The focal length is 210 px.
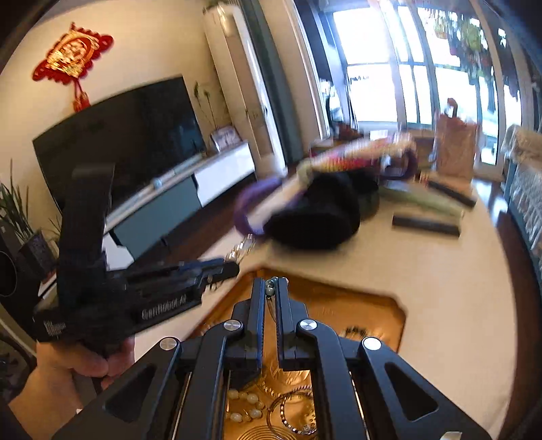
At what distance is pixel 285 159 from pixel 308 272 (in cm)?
182.3

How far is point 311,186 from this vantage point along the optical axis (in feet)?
1.157

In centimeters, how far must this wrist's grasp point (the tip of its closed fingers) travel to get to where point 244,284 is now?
21.2

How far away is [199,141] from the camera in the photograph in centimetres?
135.1

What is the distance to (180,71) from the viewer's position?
117.6cm

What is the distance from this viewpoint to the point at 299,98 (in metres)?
1.697

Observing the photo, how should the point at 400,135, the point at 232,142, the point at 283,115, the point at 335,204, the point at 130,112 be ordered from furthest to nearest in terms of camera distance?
the point at 283,115 > the point at 232,142 > the point at 130,112 > the point at 400,135 > the point at 335,204

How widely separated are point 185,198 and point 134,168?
39.3 cm

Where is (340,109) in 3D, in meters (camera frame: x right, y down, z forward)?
(0.956, -1.640, 2.378)

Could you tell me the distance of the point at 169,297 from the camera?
11.7cm

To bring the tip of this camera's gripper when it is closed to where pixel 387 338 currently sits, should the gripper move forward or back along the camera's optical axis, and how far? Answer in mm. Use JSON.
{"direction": "forward", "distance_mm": 66}

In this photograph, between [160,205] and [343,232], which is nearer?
[343,232]

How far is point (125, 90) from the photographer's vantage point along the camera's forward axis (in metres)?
0.819

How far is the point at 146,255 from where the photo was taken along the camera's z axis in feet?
3.858

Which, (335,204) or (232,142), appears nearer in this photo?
(335,204)

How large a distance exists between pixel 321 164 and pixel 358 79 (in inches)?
125.89

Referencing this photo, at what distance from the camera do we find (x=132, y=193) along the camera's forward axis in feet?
3.436

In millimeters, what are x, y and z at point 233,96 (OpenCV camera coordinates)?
(-299, -1085, 1431)

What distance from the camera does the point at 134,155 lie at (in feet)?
3.302

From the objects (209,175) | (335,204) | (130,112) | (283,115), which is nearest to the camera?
(335,204)

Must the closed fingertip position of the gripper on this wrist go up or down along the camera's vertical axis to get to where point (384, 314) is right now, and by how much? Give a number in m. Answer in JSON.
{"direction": "down", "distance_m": 0.072}

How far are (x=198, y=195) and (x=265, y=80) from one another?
4.094 feet

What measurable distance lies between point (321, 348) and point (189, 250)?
4.209 feet

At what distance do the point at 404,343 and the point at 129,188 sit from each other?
4.482 ft

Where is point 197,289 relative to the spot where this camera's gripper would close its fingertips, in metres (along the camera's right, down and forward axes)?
(-0.053, 0.007, 0.011)

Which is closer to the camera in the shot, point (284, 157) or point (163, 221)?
point (163, 221)

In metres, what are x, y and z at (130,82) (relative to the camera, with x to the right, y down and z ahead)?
(-0.981, -1.037, 0.931)
